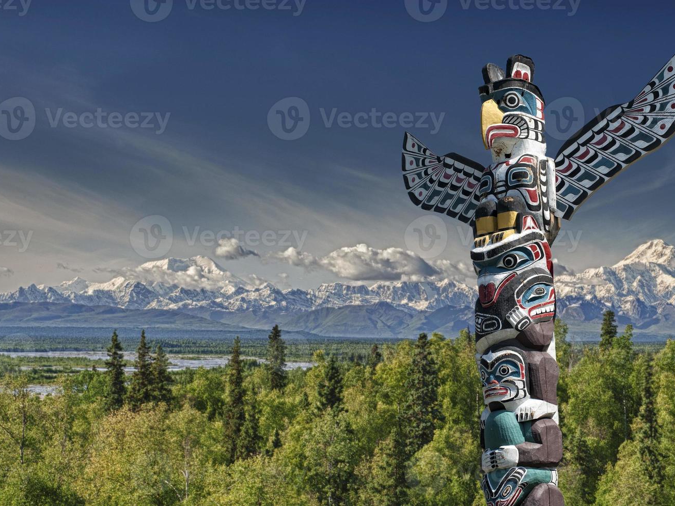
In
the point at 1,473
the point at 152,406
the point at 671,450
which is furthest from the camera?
the point at 152,406

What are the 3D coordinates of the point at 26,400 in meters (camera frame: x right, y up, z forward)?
(-23.34, -11.05, 40.64)

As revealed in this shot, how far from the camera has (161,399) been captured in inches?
2445

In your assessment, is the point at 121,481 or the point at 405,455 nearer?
the point at 121,481

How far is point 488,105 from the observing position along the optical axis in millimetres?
14899

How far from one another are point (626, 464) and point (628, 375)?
72.4 feet

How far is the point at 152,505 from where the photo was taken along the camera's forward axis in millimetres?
31780

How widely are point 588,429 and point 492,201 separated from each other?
1817 inches

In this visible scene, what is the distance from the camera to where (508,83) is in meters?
14.7

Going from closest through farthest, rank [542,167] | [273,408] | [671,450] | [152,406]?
[542,167]
[671,450]
[152,406]
[273,408]

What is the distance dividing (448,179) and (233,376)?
4901 cm

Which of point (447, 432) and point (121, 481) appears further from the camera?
point (447, 432)

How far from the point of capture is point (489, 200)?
1451 cm

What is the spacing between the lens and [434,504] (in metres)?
40.8

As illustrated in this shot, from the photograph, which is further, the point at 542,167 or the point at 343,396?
the point at 343,396

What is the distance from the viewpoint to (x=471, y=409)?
2302 inches

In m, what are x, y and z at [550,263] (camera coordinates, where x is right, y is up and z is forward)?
(5.30, -0.25, 13.83)

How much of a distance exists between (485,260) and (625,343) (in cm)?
6382

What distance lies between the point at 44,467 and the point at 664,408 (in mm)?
48531

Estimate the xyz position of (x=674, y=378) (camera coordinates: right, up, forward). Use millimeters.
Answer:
(32201, -12014, 53290)

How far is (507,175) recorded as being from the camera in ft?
47.0

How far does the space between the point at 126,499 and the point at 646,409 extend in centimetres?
3944

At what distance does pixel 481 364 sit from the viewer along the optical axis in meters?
13.7
